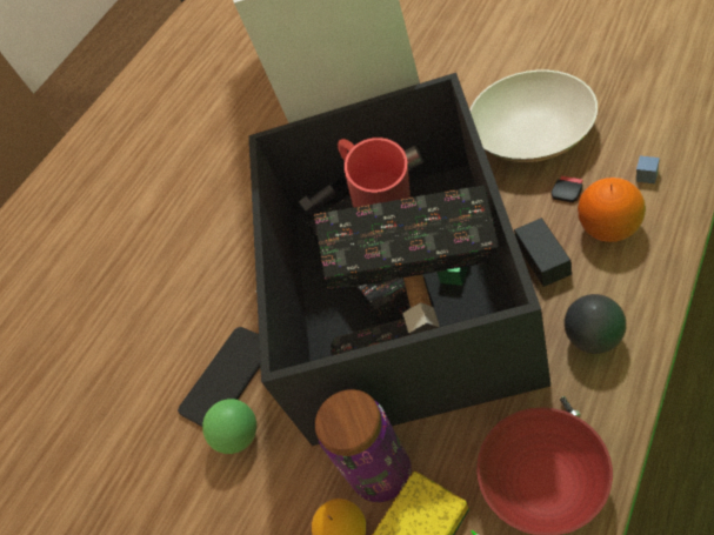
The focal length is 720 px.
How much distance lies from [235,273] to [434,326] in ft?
1.28

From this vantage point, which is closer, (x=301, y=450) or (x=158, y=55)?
(x=301, y=450)

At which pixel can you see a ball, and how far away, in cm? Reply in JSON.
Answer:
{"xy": [595, 323], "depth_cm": 81.3}

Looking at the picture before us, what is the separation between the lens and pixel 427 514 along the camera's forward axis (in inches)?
30.66

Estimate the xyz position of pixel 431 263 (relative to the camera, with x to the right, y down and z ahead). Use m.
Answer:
(0.085, -0.004, 0.823)

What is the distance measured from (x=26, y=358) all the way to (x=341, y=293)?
504mm

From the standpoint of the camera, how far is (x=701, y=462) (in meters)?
1.56

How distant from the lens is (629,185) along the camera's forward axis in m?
0.91

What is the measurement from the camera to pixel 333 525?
769 millimetres

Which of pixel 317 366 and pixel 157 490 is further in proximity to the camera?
pixel 157 490

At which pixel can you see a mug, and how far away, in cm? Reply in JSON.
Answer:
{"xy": [375, 171], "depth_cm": 98.3}

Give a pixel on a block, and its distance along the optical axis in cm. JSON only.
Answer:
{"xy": [544, 252], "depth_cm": 92.9}

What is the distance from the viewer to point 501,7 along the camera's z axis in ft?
4.30

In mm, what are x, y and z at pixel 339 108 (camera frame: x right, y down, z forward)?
(-24, -219, 995)

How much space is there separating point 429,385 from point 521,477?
0.14m

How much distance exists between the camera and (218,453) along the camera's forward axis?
0.92m

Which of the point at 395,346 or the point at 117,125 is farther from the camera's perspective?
the point at 117,125

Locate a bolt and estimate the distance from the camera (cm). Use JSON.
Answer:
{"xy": [322, 196], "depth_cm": 100.5}

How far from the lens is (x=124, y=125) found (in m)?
1.41

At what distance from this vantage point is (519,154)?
3.543 ft

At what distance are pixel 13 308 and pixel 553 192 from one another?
872mm
